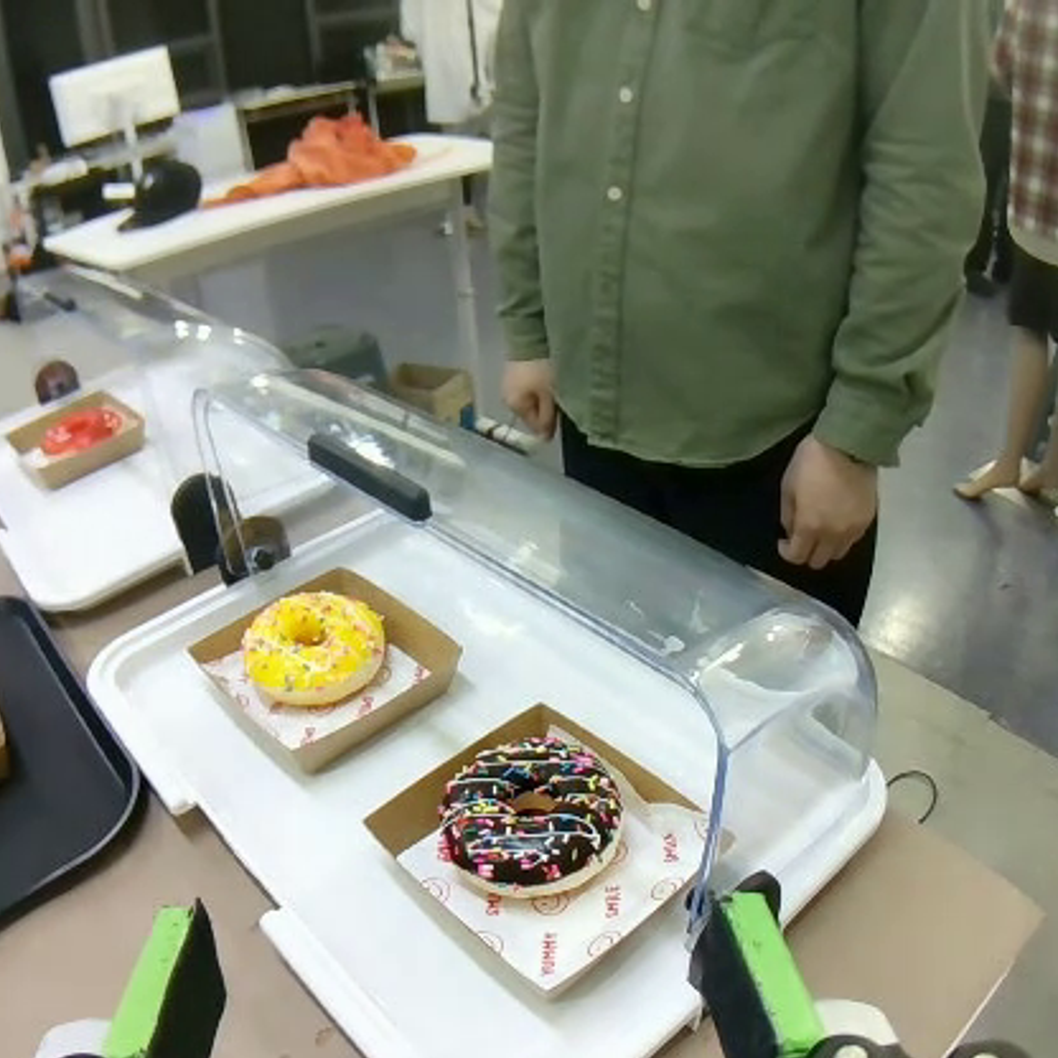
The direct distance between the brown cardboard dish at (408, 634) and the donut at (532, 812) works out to 19.0 cm.
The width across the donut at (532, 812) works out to 9.1 cm.
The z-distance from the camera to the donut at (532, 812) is 45.6 cm.
